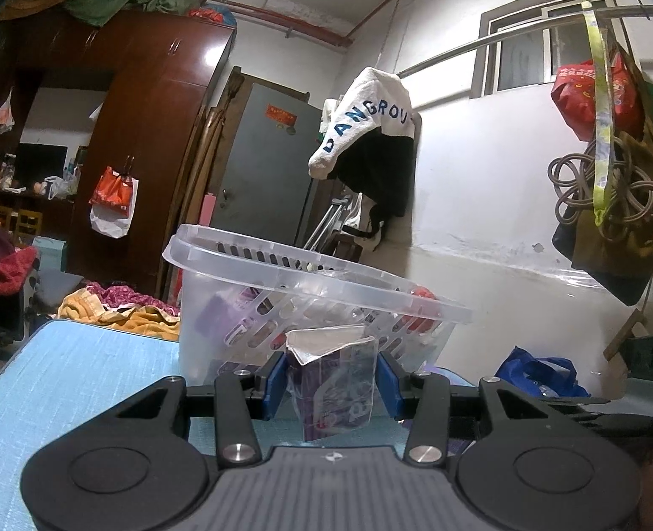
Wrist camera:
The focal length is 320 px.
### Give an estimate of the distance between the grey door at (263, 164) and the blue bag at (539, 372). Report lengths in inches.
They're about 98.3 in apart.

### Give an estimate of the distance between the light-blue table at (77, 368) and pixel (152, 246). Report lengths in inches.
They're about 84.8 in apart.

### Give an estimate of the distance between the purple packet at (340, 393) and pixel (125, 468). Report lengths in inches.
They're about 4.0 in apart.

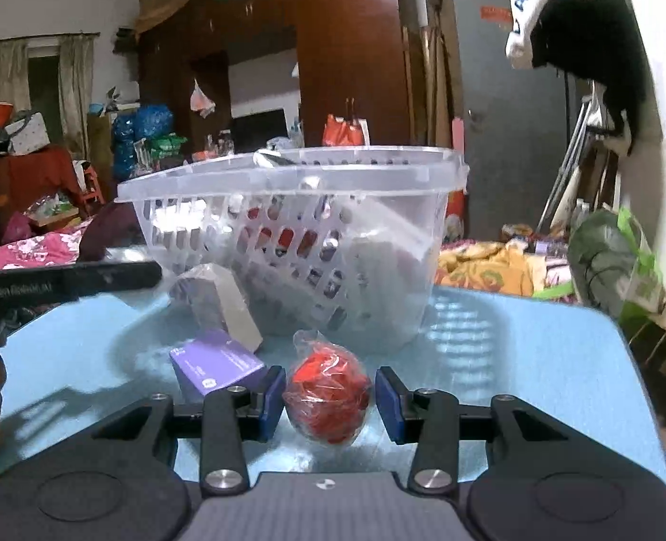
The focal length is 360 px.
### Give an estimate of the distance between the light-blue table at (526, 353) and pixel (506, 5). Report lengths in inches.
They're about 107.5 in apart.

### Give an estimate of the distance between pixel (585, 201) and pixel (297, 25). Report lengths in inches.
They're about 87.8 in apart.

### Give an estimate of the distance between pixel (189, 412) and pixel (585, 214). Report lengths in inches.
They're about 59.4 in apart.

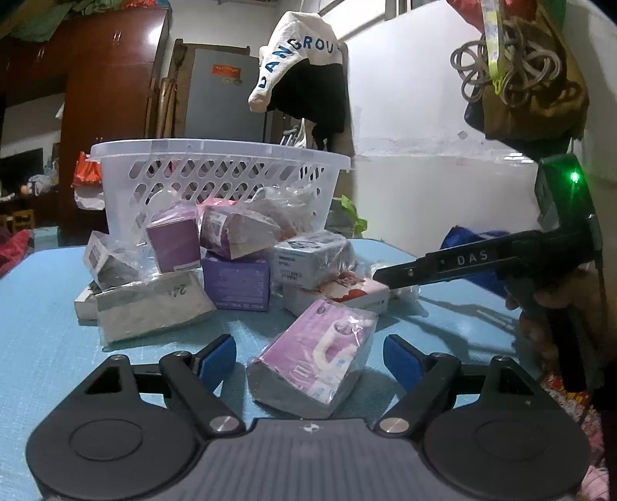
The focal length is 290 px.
### Give an estimate of the distance between the white slotted basket at (216, 170) and the purple carton at (236, 283). Report lengths in inches.
They're about 4.6 in apart.

### Give an estimate of the distance between pixel (172, 78) and pixel (277, 325). Report lengths in inches.
They're about 118.8 in apart.

### Give an estimate of the distance between pixel (513, 296) and pixel (516, 149). Report lengths in inches.
They're about 19.3 in apart.

